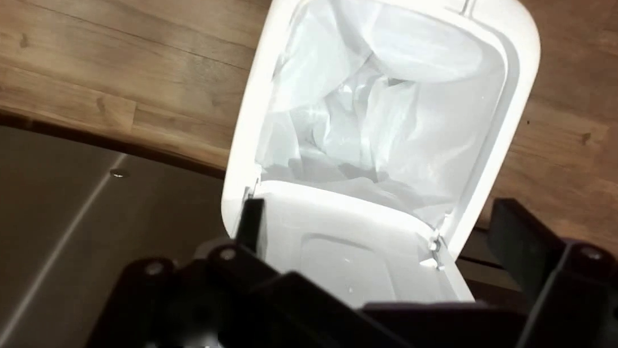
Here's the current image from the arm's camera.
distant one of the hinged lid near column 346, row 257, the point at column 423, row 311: The hinged lid near column 346, row 257.
